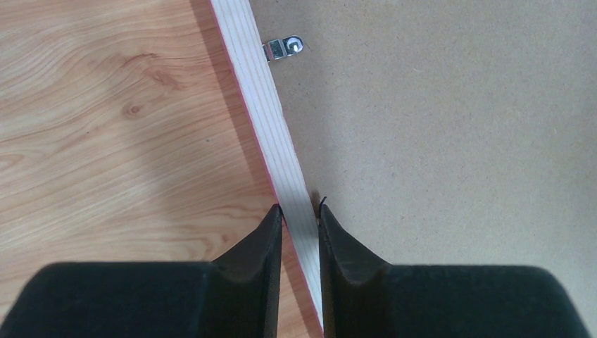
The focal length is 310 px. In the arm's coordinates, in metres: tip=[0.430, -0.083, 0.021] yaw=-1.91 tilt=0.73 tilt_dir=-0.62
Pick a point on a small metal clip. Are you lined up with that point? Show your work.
Small metal clip: pixel (280, 48)
Spot straight below the gripper: (302, 209)
Gap right in the image ~ -0.010 m
Gap up in the image ~ 0.075 m
Image right, in the arm's axes = (cos(yaw), sin(yaw)) = (cos(-1.91), sin(-1.91)) = (-0.333, -0.943)
Image up, in the arm's axes = (-sin(yaw), cos(yaw)) = (0.943, -0.333)
Move = gap right * image right + gap up * image up = -0.010 * (-0.333, -0.943) + 0.075 * (0.943, -0.333) = (0.074, -0.016) m
Goal = tip + move = (0.430, -0.083) + (0.074, -0.016) = (0.504, -0.099) m
Length of the move = sqrt(0.074**2 + (-0.016)**2) = 0.076 m
Lined up (within 0.02 m)? 0.076 >= 0.02, so no
